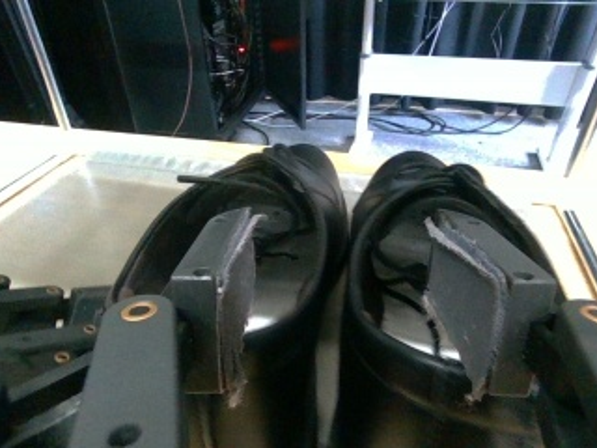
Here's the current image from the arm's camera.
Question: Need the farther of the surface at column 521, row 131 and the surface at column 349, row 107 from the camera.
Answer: the surface at column 349, row 107

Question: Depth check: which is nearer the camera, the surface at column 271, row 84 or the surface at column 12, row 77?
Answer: the surface at column 12, row 77

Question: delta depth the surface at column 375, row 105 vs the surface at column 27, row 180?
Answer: about 5.7 ft

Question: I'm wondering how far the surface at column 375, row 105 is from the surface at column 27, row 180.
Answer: about 6.4 ft

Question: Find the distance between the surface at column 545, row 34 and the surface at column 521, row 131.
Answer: about 1.4 ft

